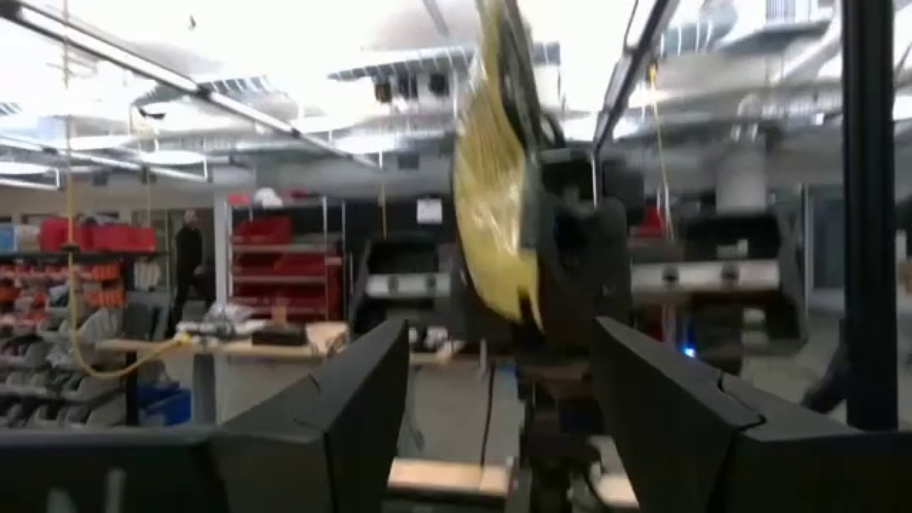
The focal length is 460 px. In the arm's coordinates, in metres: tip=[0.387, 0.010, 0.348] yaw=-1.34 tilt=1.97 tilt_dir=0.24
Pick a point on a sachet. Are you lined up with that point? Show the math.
Sachet: pixel (490, 185)
Where the gripper would land if lowered straight down: (502, 341)
Offset right in the image ~ -0.002 m
Offset up in the image ~ 0.019 m
Image right, in the arm's axes = (cos(yaw), sin(yaw)) = (cos(-1.34), sin(-1.34)) = (0.229, -0.973)
Image up, in the arm's axes = (-sin(yaw), cos(yaw)) = (0.973, 0.229)
Move = offset right * image right + offset up * image up = -0.002 * (0.229, -0.973) + 0.019 * (0.973, 0.229) = (0.018, 0.006) m
Target = tip + move = (0.387, 0.010) + (0.018, 0.006) = (0.405, 0.016) m
Length of the move = sqrt(0.018**2 + 0.006**2) = 0.019 m
Lined up (within 0.02 m)? 0.019 < 0.02, so yes
